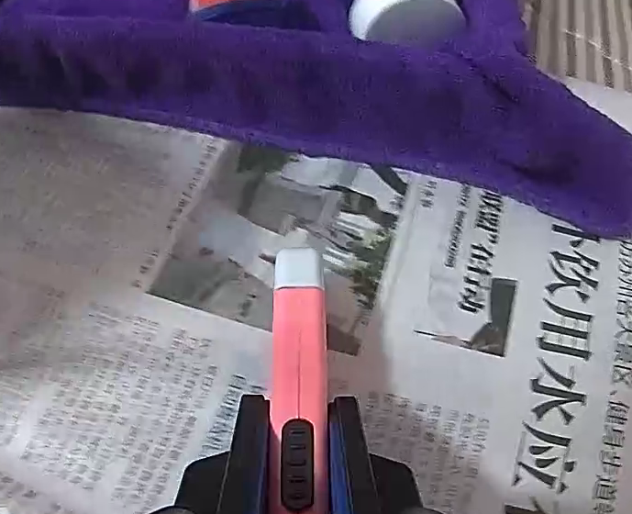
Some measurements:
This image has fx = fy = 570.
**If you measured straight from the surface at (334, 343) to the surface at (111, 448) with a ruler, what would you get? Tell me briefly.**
Straight line: 6.2 centimeters.

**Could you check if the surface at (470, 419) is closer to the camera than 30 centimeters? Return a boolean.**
True

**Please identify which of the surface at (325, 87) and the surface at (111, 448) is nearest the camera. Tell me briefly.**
Should be the surface at (111, 448).

